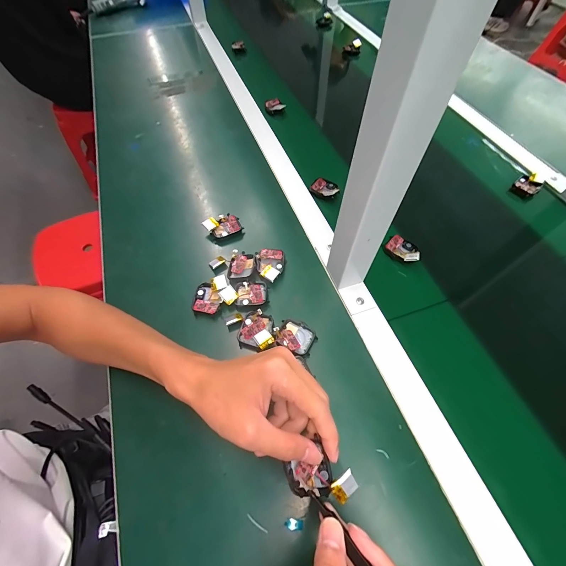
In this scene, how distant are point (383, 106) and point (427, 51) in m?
0.063

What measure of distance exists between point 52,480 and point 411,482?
44.4cm

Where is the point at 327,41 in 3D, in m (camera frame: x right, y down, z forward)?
(0.157, -0.844, 0.989)

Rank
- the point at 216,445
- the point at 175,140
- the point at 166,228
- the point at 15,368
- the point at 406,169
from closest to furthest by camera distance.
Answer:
the point at 406,169
the point at 216,445
the point at 166,228
the point at 175,140
the point at 15,368

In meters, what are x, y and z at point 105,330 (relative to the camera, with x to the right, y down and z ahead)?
(-0.186, 0.050, 0.296)

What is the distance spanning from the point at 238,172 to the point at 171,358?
0.356 metres

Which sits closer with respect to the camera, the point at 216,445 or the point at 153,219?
the point at 216,445

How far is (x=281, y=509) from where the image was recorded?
26.8cm

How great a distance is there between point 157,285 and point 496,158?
0.647 metres

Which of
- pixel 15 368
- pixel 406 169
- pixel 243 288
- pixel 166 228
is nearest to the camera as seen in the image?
pixel 406 169

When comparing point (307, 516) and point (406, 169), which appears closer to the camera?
point (406, 169)

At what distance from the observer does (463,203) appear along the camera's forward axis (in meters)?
0.601

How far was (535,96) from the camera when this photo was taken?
2.117ft

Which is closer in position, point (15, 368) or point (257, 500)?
point (257, 500)

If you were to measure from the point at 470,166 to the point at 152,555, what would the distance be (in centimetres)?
75.7

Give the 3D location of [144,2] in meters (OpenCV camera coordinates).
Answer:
(-0.436, -0.883, 0.892)

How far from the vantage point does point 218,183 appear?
1.637ft

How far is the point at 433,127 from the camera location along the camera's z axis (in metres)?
0.205

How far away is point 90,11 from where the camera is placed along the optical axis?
0.816 meters

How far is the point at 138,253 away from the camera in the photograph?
1.396 feet

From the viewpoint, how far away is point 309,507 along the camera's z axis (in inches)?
10.51

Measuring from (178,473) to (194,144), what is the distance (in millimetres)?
534

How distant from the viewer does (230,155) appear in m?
0.517
